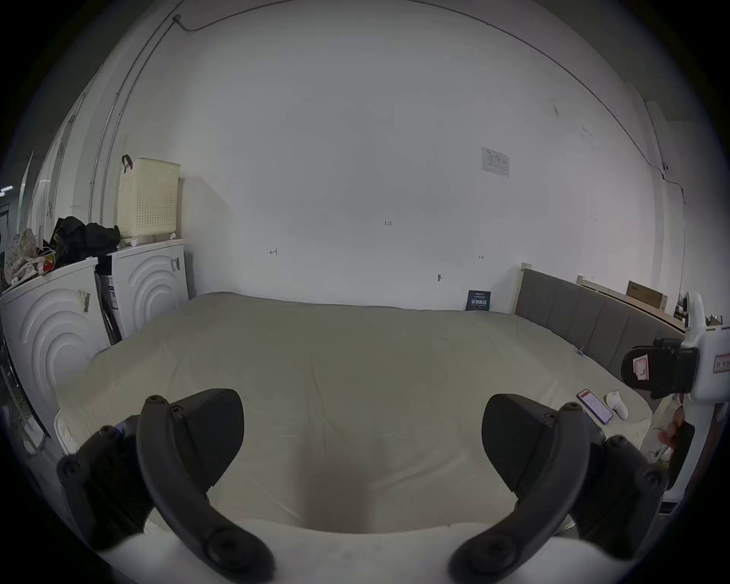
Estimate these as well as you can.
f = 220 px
In this picture, how far from the camera is the surface at (506, 314)?
1. 1173 millimeters 2. 2195 millimeters
1
Of the surface at (434, 442) and the surface at (417, 138), which one is farther from the camera?
1. the surface at (434, 442) 2. the surface at (417, 138)
2
depth from camera for the surface at (261, 271)
1. 1179 millimeters 2. 565 millimeters
1
Tell me the distance from the viewpoint to the surface at (485, 150).
1. 334 millimeters 2. 1811 millimeters 3. 1030 millimeters 4. 586 millimeters
3
